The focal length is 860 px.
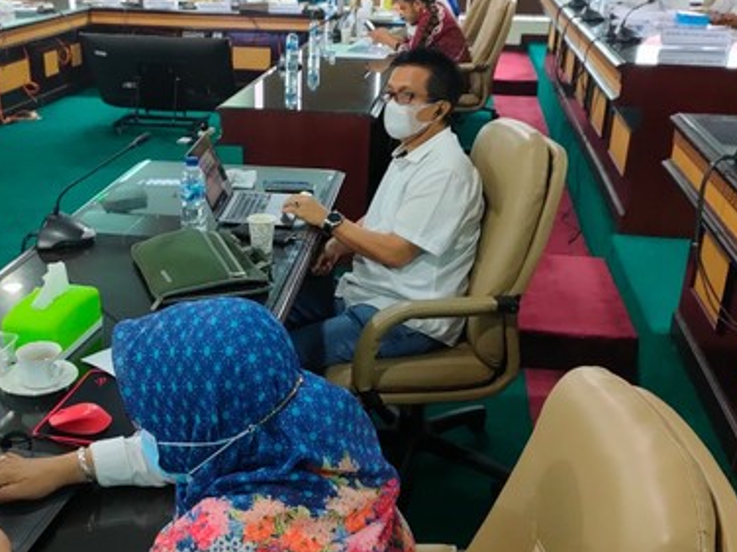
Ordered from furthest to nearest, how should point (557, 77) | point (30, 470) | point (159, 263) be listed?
1. point (557, 77)
2. point (159, 263)
3. point (30, 470)

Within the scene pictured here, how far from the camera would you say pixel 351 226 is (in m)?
2.18

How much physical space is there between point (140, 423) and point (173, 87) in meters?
4.82

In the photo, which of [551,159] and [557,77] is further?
[557,77]

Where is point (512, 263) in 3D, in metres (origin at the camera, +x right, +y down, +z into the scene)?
(0.33, -0.03, 2.04)

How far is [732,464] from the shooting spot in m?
2.33

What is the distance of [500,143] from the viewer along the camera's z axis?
2164 millimetres

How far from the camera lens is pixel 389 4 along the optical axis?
7929 millimetres

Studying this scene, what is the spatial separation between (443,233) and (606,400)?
1173 mm

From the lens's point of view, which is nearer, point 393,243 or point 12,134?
point 393,243

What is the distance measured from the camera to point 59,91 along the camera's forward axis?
6695mm

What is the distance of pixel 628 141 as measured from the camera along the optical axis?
3802 mm

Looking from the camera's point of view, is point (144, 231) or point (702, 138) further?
point (702, 138)

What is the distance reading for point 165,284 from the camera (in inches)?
70.9

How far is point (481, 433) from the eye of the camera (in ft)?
8.39

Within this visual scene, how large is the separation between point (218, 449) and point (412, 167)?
1402 mm

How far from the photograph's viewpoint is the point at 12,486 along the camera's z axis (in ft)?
3.82

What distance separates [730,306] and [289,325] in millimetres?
1272

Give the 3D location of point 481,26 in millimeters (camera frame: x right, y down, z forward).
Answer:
(760, -1709, 5988)

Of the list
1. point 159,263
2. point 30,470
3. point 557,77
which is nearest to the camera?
point 30,470

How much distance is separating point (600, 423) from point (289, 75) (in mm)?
3432

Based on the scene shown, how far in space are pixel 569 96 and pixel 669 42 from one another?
1795mm

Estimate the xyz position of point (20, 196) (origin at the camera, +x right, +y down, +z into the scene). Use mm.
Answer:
(-1877, -429, 4492)
